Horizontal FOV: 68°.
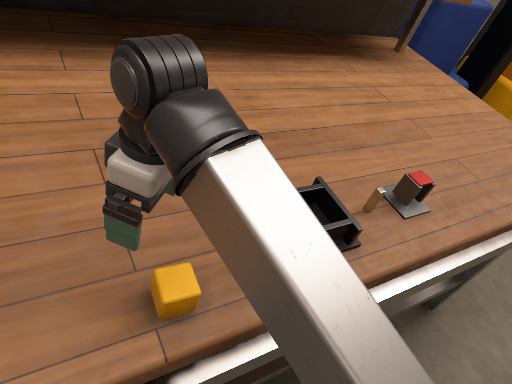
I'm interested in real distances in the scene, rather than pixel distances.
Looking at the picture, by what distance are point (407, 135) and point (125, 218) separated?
1.01 m

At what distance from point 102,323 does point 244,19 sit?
123.7 centimetres

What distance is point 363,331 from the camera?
0.927ft

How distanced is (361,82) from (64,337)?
1.23 m

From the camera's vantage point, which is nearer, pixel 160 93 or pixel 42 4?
pixel 160 93

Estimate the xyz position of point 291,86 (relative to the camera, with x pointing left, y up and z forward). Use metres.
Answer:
(-0.112, 0.334, 1.191)

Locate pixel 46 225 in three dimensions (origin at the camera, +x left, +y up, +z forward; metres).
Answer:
(0.337, -0.054, 0.605)

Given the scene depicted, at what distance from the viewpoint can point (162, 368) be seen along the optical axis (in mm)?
519

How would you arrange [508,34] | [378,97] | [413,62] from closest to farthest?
[378,97]
[413,62]
[508,34]

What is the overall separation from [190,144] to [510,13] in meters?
2.99

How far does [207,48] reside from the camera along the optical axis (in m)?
1.22

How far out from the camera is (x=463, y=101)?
4.985 ft

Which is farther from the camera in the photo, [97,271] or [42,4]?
[42,4]

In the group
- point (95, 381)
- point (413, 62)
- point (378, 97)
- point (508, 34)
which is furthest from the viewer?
point (508, 34)

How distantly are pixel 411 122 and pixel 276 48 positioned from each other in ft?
1.78

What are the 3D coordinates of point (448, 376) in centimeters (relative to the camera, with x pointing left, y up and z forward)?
(-83.3, -79.8, 162.8)

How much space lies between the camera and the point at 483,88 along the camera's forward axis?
2.74m

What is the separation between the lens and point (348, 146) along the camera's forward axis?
3.384ft

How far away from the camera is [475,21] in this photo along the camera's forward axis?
2429 millimetres

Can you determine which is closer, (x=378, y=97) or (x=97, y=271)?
(x=97, y=271)

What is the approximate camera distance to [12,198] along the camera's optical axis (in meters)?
0.62

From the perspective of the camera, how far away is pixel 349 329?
0.28m

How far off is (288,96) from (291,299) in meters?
0.94
